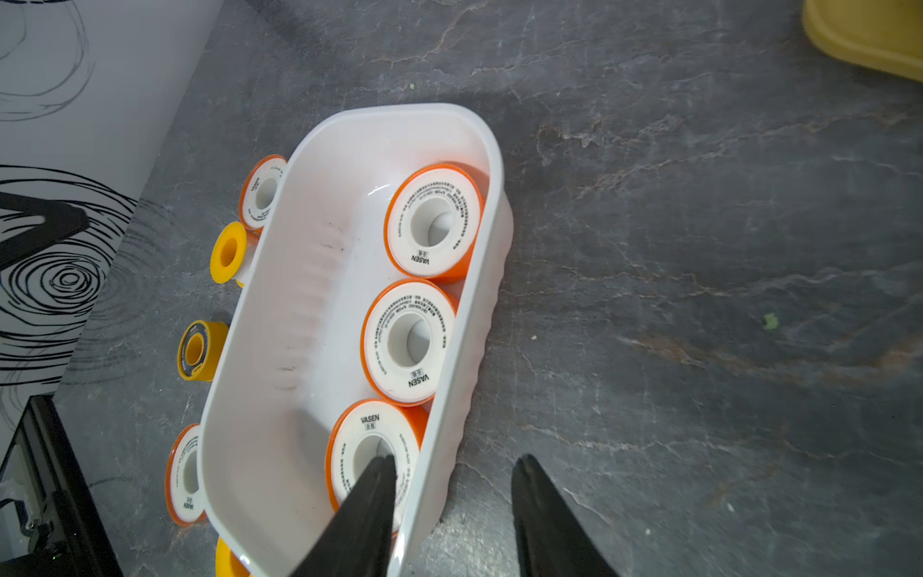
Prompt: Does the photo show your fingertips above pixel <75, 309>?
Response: no

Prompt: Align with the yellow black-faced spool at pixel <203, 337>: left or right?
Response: left

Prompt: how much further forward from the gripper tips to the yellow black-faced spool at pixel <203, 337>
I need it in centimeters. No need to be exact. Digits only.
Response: 19

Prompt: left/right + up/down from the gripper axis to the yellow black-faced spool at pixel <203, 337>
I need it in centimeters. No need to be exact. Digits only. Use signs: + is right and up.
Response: -24, -9

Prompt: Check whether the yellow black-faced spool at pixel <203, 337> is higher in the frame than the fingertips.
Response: yes

